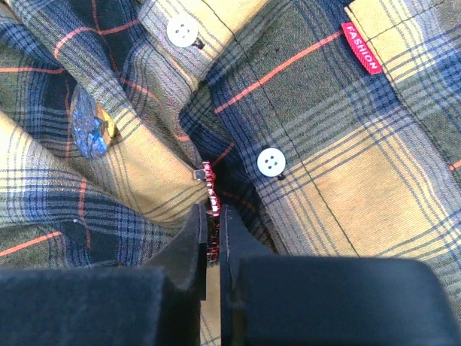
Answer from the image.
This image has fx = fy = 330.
Depth to the white snap seen at (271, 159), please. Tell me briefly.

139 millimeters, roughly.

How far is it from the cloth seen at (68, 114) over to the white snap seen at (271, 159)? Tell me briefly.

Looks like 109 millimeters.

To grasp the white snap seen at (271, 159), what opening width is needed? Tell me briefly.

Probably around 12 millimeters.

What's the z-distance of the cloth seen at (68, 114) from the camera? Tell me briefly.

Maybe 170 millimeters.

